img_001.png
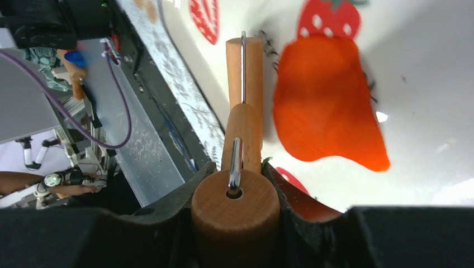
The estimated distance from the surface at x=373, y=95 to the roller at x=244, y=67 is 3.7 inches.
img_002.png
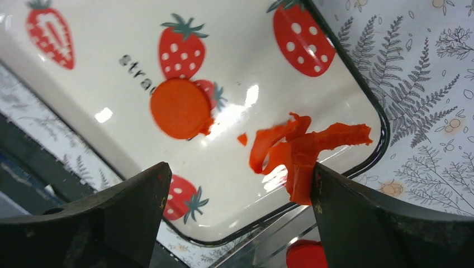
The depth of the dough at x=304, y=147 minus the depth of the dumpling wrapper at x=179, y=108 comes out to -4.6 inches.
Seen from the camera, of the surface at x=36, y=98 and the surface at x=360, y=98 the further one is the surface at x=36, y=98.
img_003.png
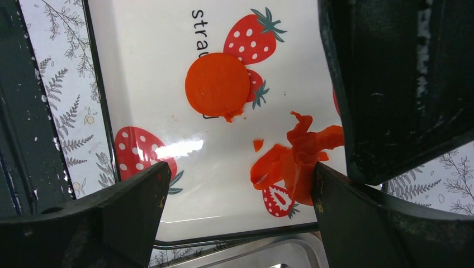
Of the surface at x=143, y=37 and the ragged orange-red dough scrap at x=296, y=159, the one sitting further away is the surface at x=143, y=37.
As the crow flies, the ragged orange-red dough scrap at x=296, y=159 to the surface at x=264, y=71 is 5.3 inches.
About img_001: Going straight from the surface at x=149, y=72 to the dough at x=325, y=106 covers 12.1 inches.
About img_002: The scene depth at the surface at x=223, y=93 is 9.3 inches.
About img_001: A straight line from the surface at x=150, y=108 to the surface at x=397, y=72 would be 15.3 inches long.
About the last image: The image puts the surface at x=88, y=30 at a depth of 9.4 inches.
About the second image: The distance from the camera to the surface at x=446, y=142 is 8.8 inches.
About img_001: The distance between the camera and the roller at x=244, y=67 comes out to 7.4 inches.
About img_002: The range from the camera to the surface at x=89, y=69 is 9.8 inches.
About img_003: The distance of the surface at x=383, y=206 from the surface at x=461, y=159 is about 9.9 inches.
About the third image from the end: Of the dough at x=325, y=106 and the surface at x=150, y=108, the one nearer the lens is the dough at x=325, y=106.
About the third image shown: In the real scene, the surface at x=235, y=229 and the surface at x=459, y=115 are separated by 8.5 inches, point to point.
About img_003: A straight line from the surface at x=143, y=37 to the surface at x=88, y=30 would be 2.2 inches long.
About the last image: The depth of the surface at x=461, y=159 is 9.8 inches.
